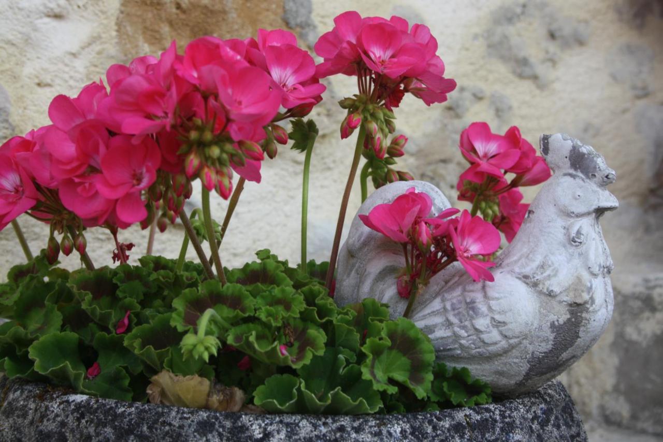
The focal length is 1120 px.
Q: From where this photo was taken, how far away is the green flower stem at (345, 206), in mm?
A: around 938 mm
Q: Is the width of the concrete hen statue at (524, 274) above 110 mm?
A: yes
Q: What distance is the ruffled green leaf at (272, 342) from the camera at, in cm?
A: around 78.1 cm
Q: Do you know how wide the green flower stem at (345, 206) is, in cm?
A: around 0.5 cm
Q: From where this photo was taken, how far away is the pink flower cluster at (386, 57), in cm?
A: around 85.4 cm
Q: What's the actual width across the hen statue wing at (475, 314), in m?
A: around 0.067 m
